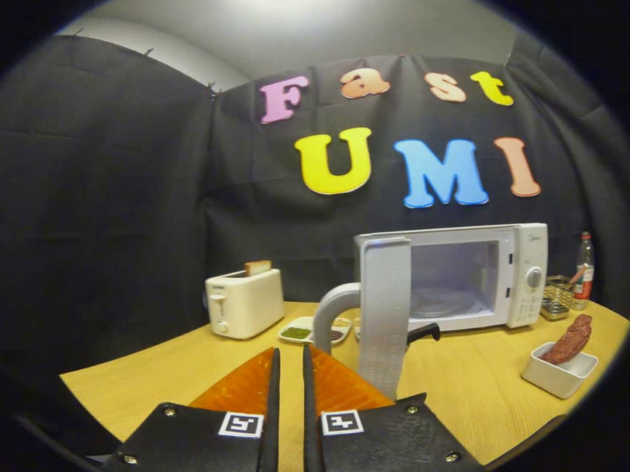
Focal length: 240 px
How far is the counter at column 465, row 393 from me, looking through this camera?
Approximately 217 mm.

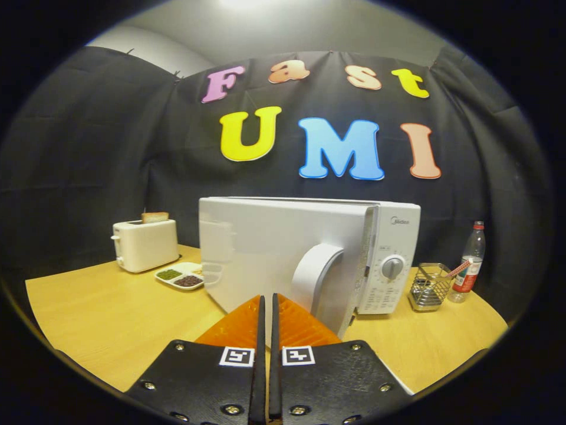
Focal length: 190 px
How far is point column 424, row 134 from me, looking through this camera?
Approximately 625 mm.

